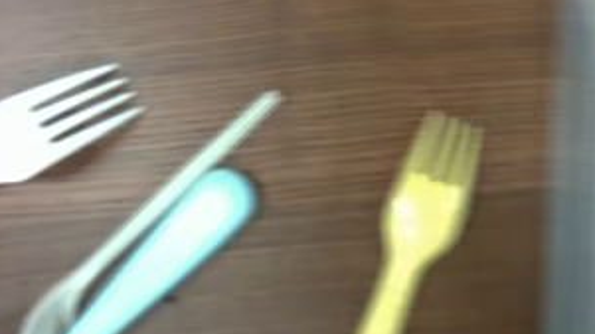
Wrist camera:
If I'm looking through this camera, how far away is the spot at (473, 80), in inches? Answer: 9.2 in
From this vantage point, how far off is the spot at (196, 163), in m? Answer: 0.252 m
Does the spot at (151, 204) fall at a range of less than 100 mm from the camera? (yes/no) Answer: No
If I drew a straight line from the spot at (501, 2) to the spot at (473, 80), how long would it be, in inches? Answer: 1.2 in
